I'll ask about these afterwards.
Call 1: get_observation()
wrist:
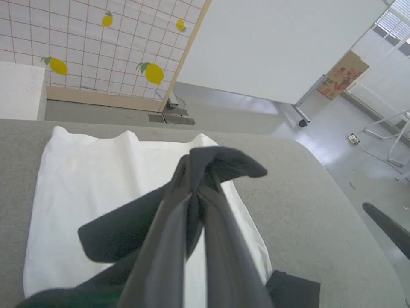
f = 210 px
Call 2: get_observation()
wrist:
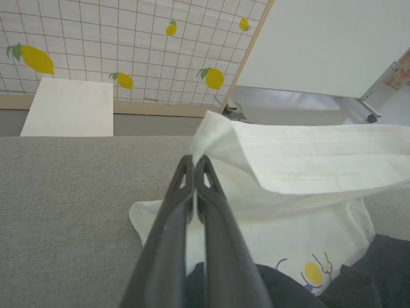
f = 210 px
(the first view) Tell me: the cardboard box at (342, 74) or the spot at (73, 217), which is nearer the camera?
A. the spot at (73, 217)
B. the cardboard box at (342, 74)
A
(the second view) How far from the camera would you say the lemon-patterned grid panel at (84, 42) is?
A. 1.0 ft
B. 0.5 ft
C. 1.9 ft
C
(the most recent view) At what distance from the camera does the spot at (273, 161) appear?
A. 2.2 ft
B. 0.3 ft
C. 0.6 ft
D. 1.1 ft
C
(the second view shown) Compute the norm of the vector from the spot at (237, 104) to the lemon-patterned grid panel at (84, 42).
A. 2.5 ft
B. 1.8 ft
A
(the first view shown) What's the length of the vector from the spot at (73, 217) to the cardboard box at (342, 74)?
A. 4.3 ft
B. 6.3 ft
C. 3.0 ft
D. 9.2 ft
D
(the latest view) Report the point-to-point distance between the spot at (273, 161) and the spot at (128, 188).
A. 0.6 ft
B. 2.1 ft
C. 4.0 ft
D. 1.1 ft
A
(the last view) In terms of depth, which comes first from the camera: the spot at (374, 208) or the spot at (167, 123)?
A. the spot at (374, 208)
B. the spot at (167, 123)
A
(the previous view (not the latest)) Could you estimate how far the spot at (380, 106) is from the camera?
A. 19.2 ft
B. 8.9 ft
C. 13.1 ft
B
